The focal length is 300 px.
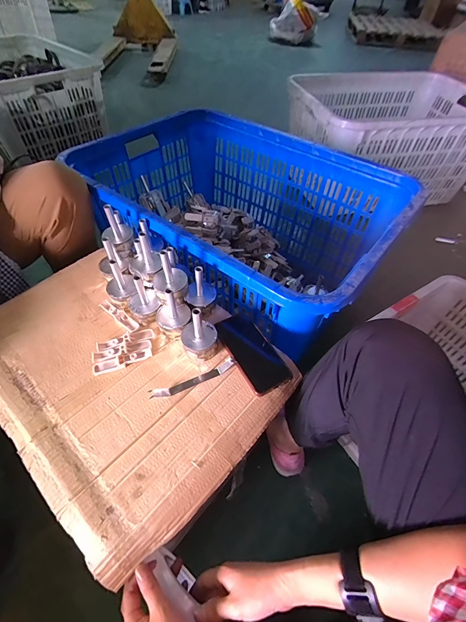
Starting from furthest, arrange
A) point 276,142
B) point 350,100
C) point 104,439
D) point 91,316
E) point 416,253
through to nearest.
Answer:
point 350,100
point 416,253
point 276,142
point 91,316
point 104,439

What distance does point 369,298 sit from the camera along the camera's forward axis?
1.08 m

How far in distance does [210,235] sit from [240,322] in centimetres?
40.6

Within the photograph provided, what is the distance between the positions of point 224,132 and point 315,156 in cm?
34.7

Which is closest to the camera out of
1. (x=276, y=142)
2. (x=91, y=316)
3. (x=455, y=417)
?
(x=455, y=417)

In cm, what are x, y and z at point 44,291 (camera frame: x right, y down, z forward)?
(-39.2, -4.1, 63.2)

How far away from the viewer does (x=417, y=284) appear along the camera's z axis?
114.1 centimetres

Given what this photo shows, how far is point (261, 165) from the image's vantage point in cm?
103.7

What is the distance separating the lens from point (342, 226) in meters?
0.99

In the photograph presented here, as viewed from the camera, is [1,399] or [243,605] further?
[1,399]

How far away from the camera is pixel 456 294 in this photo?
71.3 cm

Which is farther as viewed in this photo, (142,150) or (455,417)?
(142,150)

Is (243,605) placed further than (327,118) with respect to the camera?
No

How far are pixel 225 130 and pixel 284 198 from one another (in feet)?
1.00

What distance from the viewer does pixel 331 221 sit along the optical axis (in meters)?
1.00

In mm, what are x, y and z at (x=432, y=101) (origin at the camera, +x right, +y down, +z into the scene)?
(933, -980, 1420)

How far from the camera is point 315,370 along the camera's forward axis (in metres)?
0.51

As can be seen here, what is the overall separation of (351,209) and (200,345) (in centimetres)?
69.8

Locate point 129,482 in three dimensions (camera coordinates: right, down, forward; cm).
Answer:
(-14.1, 23.5, 41.5)

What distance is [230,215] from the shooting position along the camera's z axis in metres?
1.08

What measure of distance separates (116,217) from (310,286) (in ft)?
1.98

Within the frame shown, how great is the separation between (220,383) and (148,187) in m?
0.82

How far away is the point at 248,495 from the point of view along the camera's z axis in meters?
0.69
